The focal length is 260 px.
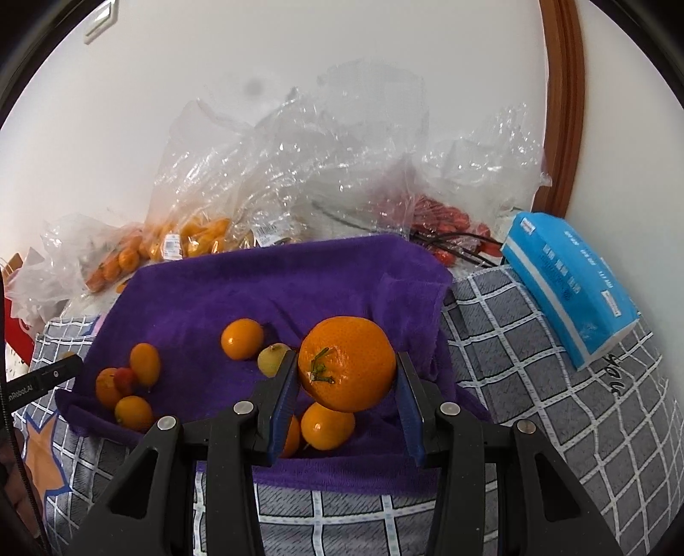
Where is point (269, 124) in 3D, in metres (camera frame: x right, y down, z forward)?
(-0.099, -0.214, 0.279)

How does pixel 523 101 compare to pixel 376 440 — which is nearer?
pixel 376 440

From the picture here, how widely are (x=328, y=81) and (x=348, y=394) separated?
0.190m

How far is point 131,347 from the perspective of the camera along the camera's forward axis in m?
0.209

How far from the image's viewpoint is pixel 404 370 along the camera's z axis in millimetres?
99

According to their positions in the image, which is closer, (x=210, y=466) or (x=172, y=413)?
(x=210, y=466)

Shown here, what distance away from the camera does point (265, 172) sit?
0.276 m

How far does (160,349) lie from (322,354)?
210 millimetres

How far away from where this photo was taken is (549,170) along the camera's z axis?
13.51 inches

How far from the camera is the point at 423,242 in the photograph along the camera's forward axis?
0.913ft

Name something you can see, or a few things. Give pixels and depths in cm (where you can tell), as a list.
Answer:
- grey checked cloth (513, 342): 18.6 cm
- small red fruit (126, 380)
- oval orange fruit (145, 364): 17.2 cm
- blue tissue pack (564, 287): 16.8 cm
- pale yellow fruit (274, 359)
- large orange (347, 364): 9.8 cm

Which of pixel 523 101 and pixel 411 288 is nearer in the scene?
pixel 411 288

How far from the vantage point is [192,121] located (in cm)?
22.3

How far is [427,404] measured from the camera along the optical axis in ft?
0.255

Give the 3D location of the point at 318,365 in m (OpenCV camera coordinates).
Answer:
(-0.011, 0.029, 0.100)

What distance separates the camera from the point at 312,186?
9.84 inches

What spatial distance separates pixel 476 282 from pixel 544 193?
13.47 inches

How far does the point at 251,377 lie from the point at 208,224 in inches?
9.12
